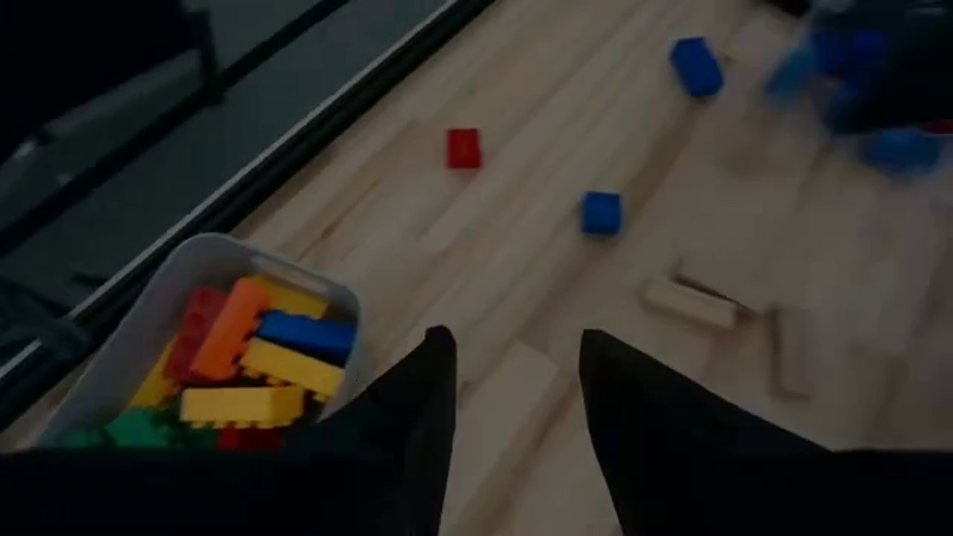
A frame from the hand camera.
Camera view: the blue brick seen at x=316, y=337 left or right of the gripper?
Left

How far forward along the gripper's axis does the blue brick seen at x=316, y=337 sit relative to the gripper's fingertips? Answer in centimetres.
18.8 centimetres

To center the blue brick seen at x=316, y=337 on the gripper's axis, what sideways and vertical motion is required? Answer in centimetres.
Left: 11.9 centimetres; down: 9.4 centimetres

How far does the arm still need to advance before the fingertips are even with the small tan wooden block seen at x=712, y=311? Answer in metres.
0.264 metres

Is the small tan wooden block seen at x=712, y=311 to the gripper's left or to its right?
Right

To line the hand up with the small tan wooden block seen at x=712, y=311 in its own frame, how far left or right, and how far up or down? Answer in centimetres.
Right: 18.0 centimetres; down: 11.0 centimetres

